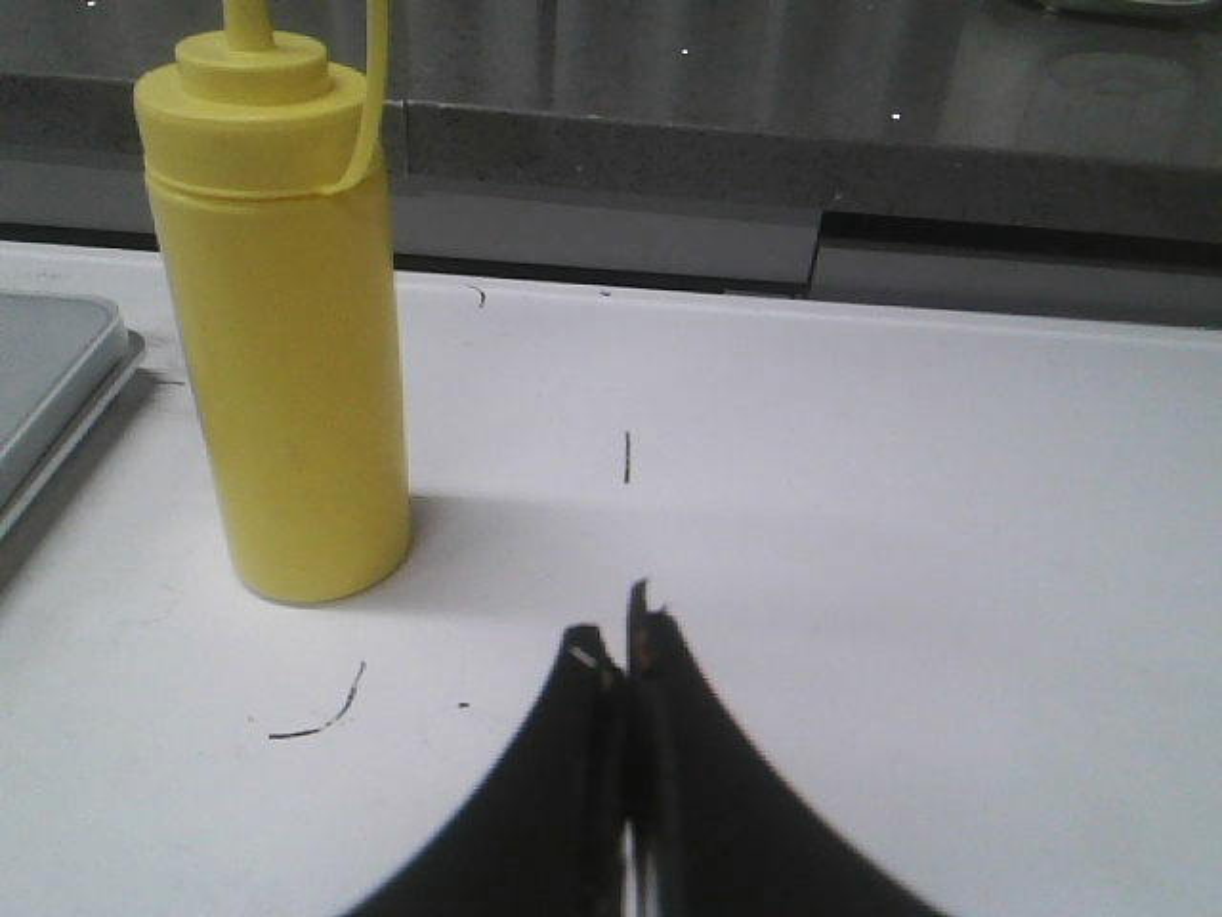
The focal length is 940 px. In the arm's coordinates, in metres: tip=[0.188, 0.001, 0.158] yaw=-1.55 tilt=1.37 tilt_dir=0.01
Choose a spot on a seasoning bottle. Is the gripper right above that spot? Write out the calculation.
Seasoning bottle: pixel (287, 323)
Spot straight below the gripper: below the picture
Gap right in the picture ≈ -0.090 m
Gap up in the picture ≈ 0.151 m
Picture right, in the arm's axes = (cos(yaw), sin(yaw)) = (cos(-1.55), sin(-1.55)) = (0.021, -1.000)
Picture up, in the arm's axes = (-sin(yaw), cos(yaw)) = (1.000, 0.021)
Move = gap right · picture right + gap up · picture up = -0.090 · (0.021, -1.000) + 0.151 · (1.000, 0.021) = (0.149, 0.093) m
Target = tip + move = (0.188, 0.001) + (0.149, 0.093) = (0.337, 0.094) m
Length of the move = √(0.149² + 0.093²) = 0.176 m
Lined up (within 0.02 m)? 0.176 ≥ 0.02, so no
